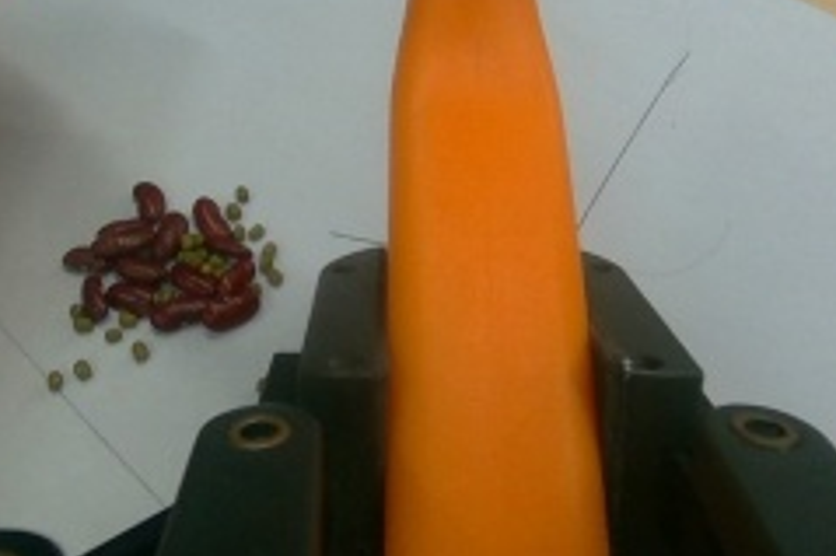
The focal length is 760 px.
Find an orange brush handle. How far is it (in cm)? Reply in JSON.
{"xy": [498, 554], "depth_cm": 7.3}
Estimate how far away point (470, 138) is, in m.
0.10
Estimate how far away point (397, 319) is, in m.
0.09
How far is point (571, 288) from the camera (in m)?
0.09
